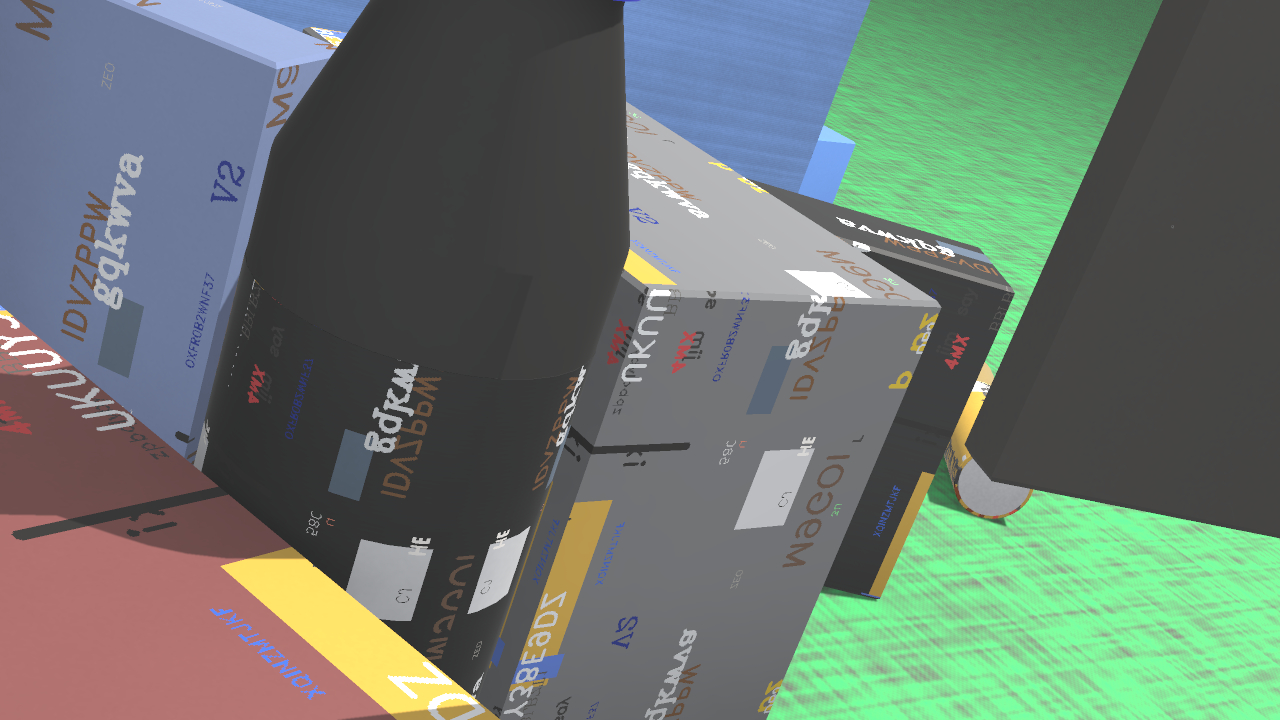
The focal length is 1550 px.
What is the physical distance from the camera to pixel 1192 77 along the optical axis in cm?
16.6

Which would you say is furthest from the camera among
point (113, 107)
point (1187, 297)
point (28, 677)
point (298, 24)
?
point (298, 24)

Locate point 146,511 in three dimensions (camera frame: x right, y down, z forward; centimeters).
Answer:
(-5.7, 1.8, 17.9)

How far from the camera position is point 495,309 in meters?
0.177

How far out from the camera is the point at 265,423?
7.30 inches

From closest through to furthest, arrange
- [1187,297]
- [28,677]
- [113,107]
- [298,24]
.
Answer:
1. [28,677]
2. [1187,297]
3. [113,107]
4. [298,24]

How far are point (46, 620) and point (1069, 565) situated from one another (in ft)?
0.989

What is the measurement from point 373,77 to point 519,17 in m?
0.018

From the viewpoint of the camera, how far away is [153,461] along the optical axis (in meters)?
0.190

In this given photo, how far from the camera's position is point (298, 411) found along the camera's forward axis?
7.18 inches

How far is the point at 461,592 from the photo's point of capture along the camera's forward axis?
19.6 centimetres

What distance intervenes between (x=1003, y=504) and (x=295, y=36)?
23.0 cm

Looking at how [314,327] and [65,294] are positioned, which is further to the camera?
[65,294]

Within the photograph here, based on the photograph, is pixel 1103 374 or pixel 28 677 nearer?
pixel 28 677

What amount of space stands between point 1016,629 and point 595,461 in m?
0.170

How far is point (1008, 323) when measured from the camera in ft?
1.947

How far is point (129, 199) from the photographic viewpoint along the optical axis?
0.265 m

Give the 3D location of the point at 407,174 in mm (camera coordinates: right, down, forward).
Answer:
(-26, -21, 172)

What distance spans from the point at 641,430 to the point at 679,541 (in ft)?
0.087

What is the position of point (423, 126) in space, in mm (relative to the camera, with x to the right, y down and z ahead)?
(-24, -26, 172)

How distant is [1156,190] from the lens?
0.562ft
